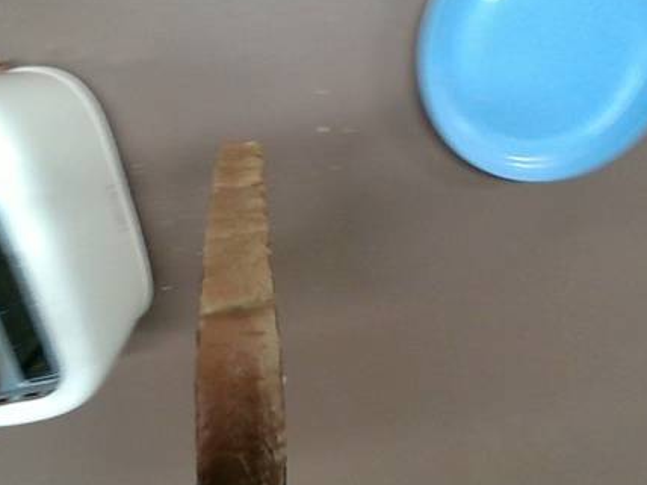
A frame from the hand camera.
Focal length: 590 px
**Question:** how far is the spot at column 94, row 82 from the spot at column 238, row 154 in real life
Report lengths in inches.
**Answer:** Between the spot at column 238, row 154 and the spot at column 94, row 82, the distance is 12.5 in.

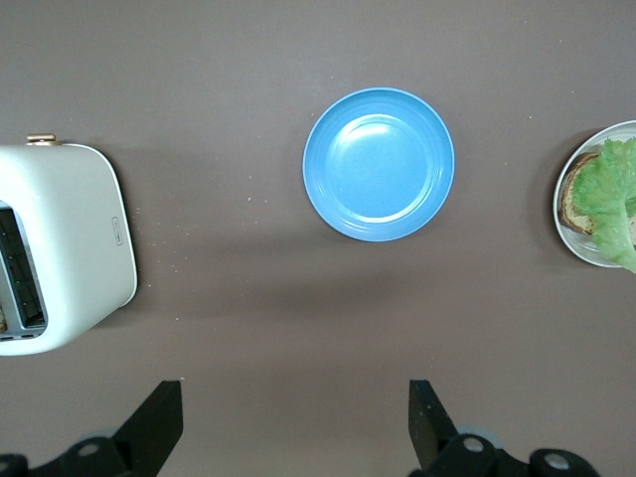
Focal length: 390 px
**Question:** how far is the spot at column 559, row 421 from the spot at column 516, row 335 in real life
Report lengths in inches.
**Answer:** Between the spot at column 516, row 335 and the spot at column 559, row 421, the distance is 7.0 in.

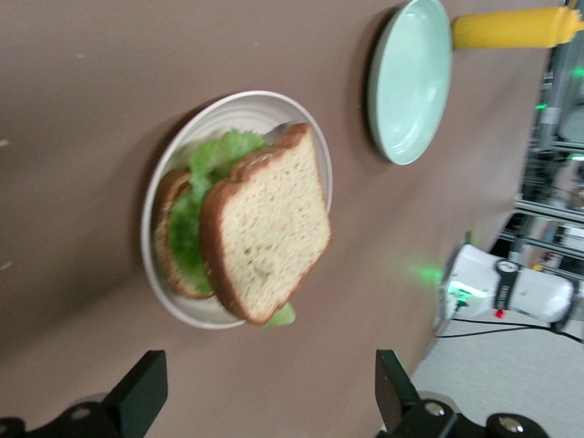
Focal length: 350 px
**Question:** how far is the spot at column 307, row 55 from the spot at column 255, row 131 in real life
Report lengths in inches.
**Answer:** Between the spot at column 255, row 131 and the spot at column 307, row 55, the distance is 3.8 in.

